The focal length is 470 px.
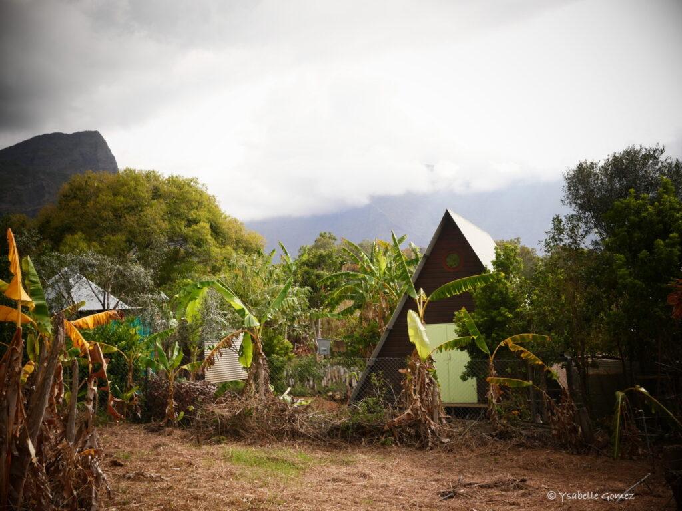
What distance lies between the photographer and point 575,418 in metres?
8.61

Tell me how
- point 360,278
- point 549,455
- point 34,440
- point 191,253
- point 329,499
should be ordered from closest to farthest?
point 34,440
point 329,499
point 549,455
point 360,278
point 191,253

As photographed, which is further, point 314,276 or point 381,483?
point 314,276

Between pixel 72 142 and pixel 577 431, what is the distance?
81391 millimetres

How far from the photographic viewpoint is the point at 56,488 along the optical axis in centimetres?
479

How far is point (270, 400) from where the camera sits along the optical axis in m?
10.3

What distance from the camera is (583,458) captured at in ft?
26.2

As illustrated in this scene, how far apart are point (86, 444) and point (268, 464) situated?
3.74m

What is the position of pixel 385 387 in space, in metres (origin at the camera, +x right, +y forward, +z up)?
(1.26, 13.16, -3.71)

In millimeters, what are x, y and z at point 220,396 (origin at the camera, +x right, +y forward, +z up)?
(-2897, 11227, -3376)

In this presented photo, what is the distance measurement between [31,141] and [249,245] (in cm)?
5089

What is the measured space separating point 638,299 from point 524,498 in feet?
14.1

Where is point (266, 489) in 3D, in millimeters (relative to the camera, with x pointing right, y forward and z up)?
(-1033, 6457, -3227)

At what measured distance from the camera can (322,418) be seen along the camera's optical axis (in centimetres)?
1021

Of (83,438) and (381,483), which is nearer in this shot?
(83,438)

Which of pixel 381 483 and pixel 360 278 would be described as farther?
pixel 360 278

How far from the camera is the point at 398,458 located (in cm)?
859

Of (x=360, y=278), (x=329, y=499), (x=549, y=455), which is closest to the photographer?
(x=329, y=499)

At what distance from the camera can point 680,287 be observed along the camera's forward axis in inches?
228

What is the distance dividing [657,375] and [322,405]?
8.30m

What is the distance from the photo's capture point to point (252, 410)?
33.3 feet

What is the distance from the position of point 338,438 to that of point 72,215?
2466 centimetres

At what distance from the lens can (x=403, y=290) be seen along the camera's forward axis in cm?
1427
